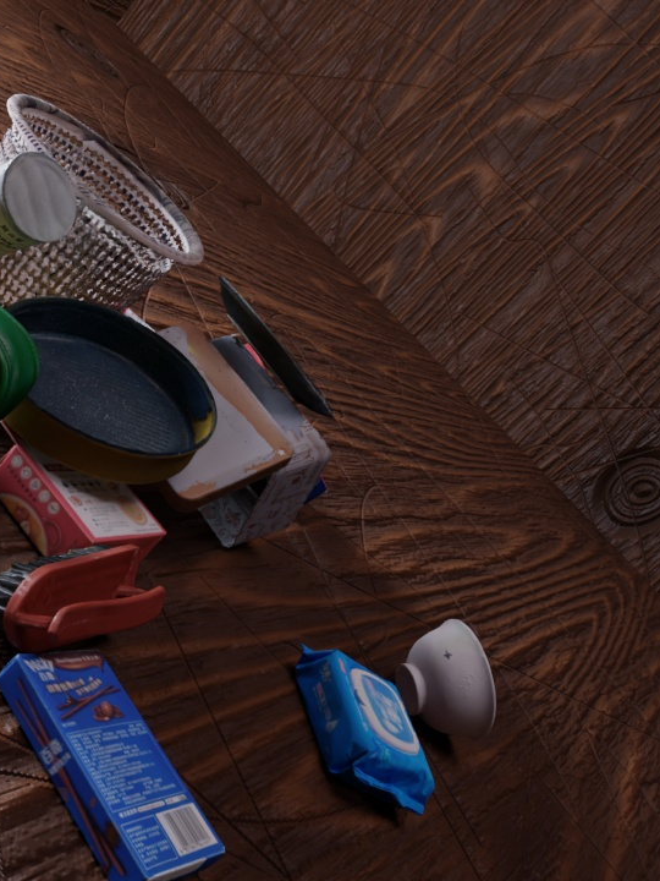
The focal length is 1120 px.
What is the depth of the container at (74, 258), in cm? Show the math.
Edges: (0, 266), (140, 266)
Actual size ≈ 16.4 cm
Size in pixels = 140 - 0 = 140 px
Depth = focal length × actual size / size in pixels = 1120 × 16.4 / 140 = 131.2 cm
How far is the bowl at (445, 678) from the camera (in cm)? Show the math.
Edges: (451, 618), (451, 736)
Actual size ≈ 11.6 cm
Size in pixels = 736 - 618 = 118 px
Depth = focal length × actual size / size in pixels = 1120 × 11.6 / 118 = 110.1 cm
